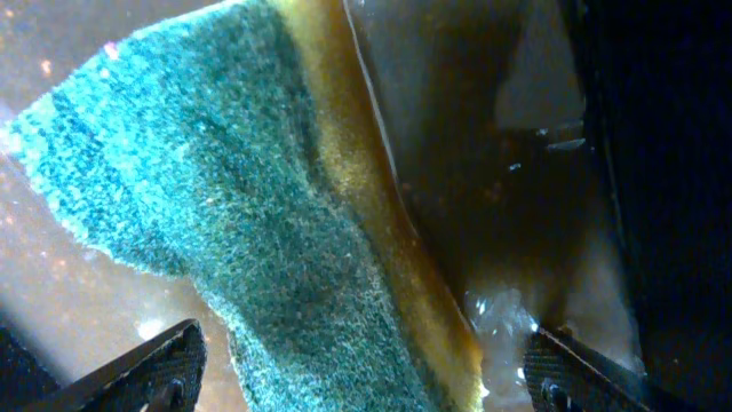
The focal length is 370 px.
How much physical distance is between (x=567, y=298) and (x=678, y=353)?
0.087ft

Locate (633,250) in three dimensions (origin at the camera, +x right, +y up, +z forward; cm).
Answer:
(5.7, -1.0, 7.8)

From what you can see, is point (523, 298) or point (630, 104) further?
point (523, 298)

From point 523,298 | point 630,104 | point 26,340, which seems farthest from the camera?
point 26,340

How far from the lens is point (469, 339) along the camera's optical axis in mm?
95

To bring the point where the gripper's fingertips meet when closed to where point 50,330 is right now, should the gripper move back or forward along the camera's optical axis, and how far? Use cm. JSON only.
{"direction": "forward", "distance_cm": 2.4}

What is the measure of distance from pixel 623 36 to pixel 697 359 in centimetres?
7.3

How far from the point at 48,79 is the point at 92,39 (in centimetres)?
1.6

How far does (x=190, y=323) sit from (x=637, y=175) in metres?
0.103

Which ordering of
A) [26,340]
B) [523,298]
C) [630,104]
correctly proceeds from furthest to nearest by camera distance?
1. [26,340]
2. [523,298]
3. [630,104]

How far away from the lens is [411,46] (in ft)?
0.226

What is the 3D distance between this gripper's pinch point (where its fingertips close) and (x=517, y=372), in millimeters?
42

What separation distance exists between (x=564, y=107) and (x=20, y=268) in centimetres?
15.1

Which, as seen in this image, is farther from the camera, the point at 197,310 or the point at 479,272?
the point at 197,310

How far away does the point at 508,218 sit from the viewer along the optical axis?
0.264 ft

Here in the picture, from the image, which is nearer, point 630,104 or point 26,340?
point 630,104

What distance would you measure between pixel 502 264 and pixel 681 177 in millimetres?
37

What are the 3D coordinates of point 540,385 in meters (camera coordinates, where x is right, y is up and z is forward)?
(0.042, -0.043, 0.087)

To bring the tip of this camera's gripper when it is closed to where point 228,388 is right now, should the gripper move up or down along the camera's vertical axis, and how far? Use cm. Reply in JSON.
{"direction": "down", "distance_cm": 2.4}

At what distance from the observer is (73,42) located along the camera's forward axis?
77mm

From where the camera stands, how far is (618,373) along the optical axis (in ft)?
0.216

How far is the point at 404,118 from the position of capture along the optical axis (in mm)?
75

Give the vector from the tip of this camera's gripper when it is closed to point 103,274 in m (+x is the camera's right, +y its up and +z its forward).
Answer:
(-0.075, 0.015, 0.011)

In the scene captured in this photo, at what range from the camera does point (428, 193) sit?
0.081 meters

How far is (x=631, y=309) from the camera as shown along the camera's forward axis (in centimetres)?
8.4

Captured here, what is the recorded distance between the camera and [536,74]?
6.8cm

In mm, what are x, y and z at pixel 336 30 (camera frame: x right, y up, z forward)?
(-5, 33, 70)
